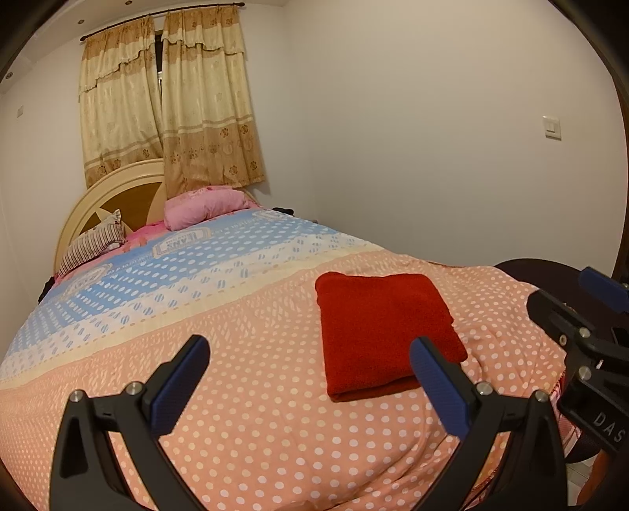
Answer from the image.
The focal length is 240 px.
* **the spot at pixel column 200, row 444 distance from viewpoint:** 21.4 cm.
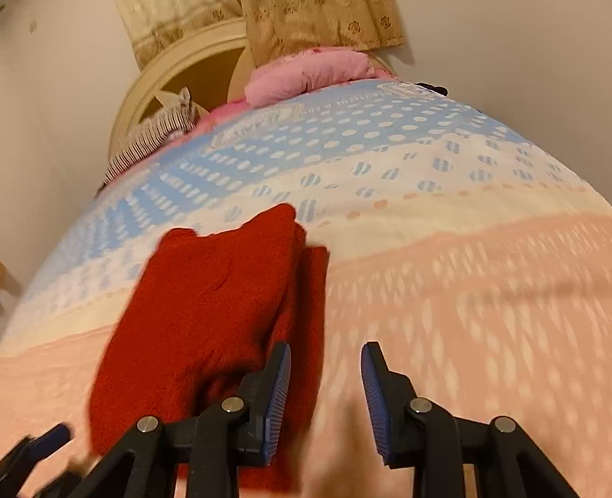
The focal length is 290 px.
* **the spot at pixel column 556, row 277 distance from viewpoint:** 16.0 cm.
